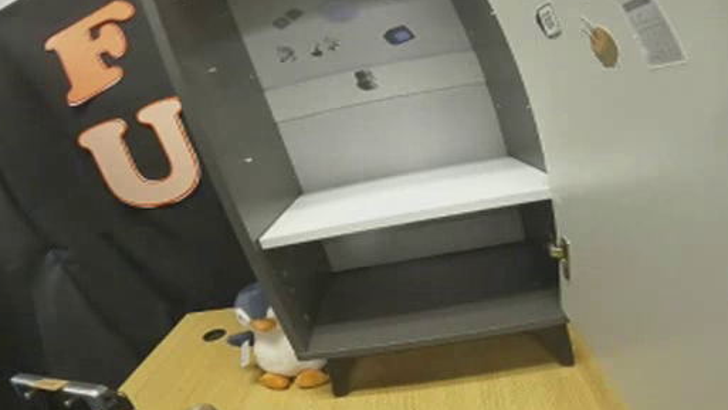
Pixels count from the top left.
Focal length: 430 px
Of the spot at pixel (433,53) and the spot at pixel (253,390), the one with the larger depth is the spot at pixel (433,53).
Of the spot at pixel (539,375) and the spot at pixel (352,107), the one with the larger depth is the spot at pixel (352,107).
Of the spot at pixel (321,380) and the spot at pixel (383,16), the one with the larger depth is the spot at pixel (383,16).
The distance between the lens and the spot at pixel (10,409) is 672 mm.
